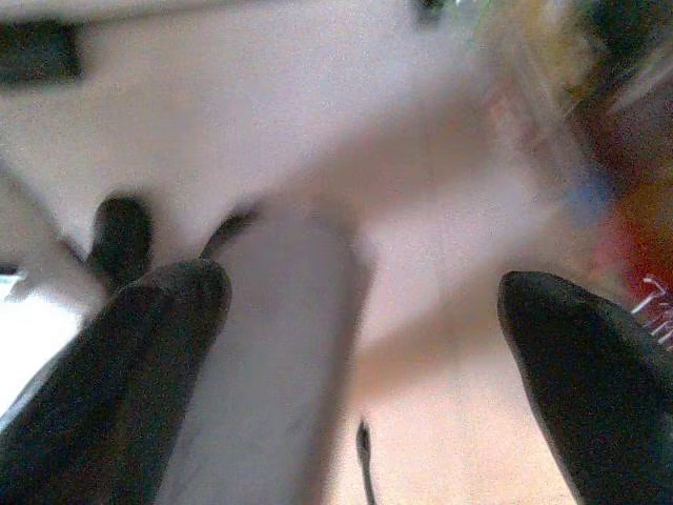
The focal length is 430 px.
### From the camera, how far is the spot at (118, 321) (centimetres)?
Roughly 7.0 cm.

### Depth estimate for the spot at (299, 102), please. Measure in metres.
Roughly 0.547 m.

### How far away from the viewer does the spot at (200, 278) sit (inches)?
Roughly 3.4 in.

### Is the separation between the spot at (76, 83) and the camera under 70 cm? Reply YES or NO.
YES.

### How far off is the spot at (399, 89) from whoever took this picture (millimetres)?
Roughly 554 mm.

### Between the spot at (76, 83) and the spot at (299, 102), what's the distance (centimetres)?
Roughly 27.8 cm.

